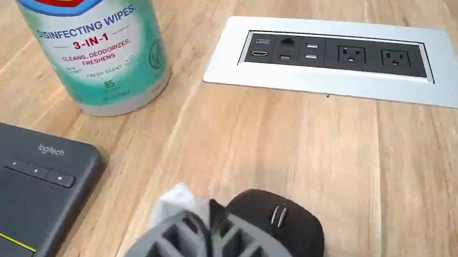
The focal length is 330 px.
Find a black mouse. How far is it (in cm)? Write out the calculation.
Position in the image: (275, 214)
Opposite edges: (243, 191), (323, 255)
Span in pixels = √((323 - 243)² + (255 - 191)²) = 102 px
Real span ≈ 6.1 cm
Distance = focal length × real span / span in pixels = 330 × 6.1 / 102 = 19.7 cm
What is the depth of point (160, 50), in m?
0.305
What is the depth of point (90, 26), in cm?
23.9
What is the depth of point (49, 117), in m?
0.325
